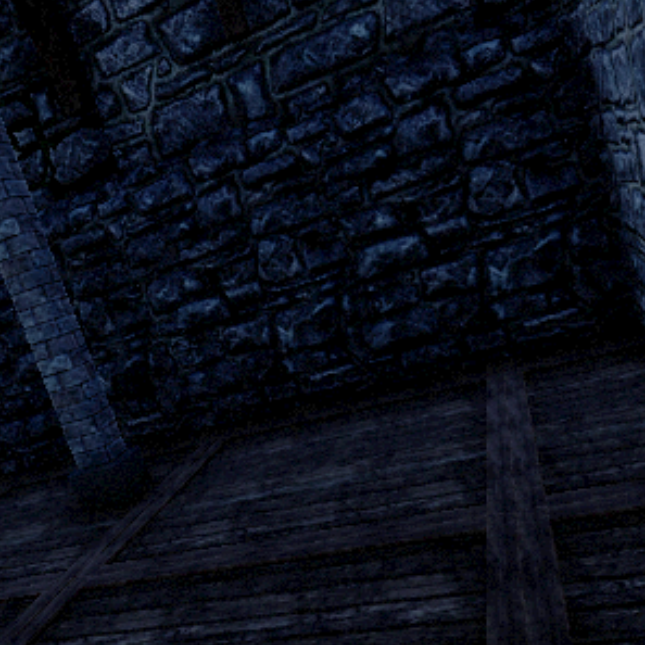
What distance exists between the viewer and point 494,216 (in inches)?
278

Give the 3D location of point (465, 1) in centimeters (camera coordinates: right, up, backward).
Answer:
(127, 292, -717)

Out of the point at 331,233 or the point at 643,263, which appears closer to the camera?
the point at 643,263

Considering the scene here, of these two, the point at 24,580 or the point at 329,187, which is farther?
the point at 329,187

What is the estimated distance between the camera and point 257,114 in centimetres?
774

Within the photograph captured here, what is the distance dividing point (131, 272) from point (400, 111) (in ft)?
10.9

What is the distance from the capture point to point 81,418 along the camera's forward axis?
238 inches

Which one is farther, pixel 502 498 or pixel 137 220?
pixel 137 220

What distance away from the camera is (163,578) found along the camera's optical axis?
4171 mm

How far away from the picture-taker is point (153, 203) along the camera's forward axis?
25.7 ft

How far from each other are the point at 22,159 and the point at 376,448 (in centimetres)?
587

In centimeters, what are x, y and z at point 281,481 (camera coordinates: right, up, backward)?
(-35, -129, -546)

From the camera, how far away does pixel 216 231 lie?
25.2 feet

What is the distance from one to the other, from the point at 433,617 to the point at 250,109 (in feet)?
19.8

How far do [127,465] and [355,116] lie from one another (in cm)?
409

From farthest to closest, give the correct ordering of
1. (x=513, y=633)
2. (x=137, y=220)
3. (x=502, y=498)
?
(x=137, y=220), (x=502, y=498), (x=513, y=633)

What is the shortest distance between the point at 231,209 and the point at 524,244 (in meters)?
2.98

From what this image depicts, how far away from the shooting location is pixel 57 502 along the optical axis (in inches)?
266

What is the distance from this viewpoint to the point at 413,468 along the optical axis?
16.2 ft

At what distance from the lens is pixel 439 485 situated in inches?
178

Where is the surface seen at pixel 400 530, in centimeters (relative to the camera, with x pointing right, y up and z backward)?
(44, -121, -392)

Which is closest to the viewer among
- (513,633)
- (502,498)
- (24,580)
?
(513,633)

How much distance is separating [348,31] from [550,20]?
1.85m
